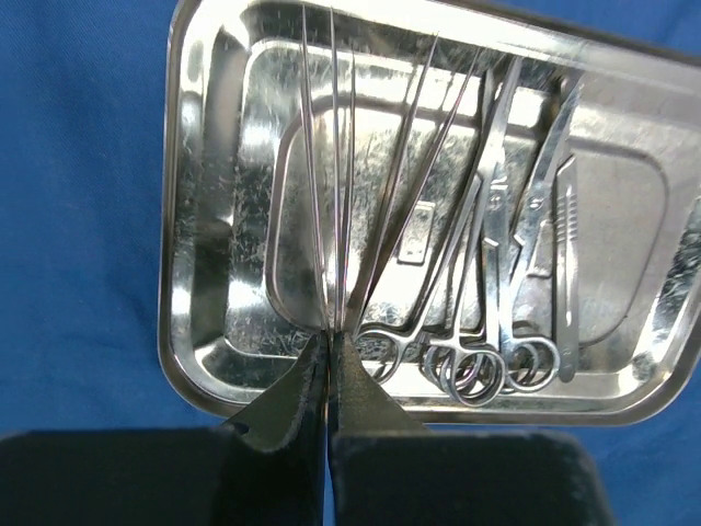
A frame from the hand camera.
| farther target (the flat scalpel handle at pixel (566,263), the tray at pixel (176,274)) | flat scalpel handle |
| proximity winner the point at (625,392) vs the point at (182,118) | point at (182,118) |
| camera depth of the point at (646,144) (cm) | 17.7 |
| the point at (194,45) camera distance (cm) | 13.5 |
